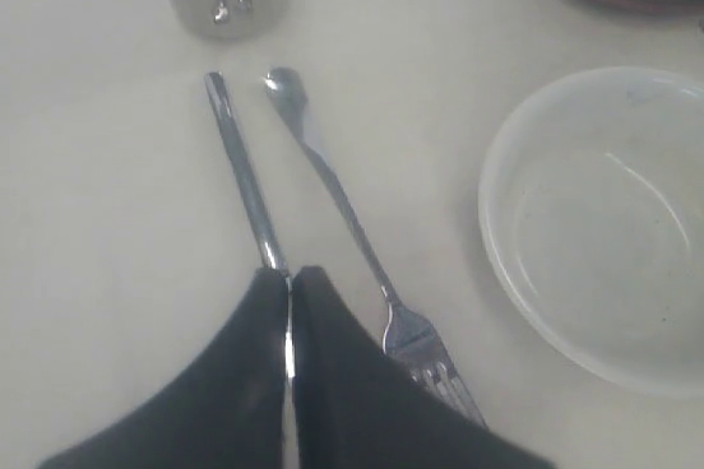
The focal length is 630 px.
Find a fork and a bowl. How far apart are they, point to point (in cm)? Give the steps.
Fork: at (413, 342), depth ≈ 27.4 cm
Bowl: at (592, 180), depth ≈ 29.1 cm
Gap across the image ≈ 11.0 cm
Depth gap = 29.1 - 27.4 = 1.7 cm
Straight-line distance = √(gap across the image² + depth gap²) = √(11.0² + 1.7²) = 11.1 cm
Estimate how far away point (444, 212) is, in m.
0.301
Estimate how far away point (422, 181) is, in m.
0.308
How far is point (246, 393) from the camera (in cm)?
7.3
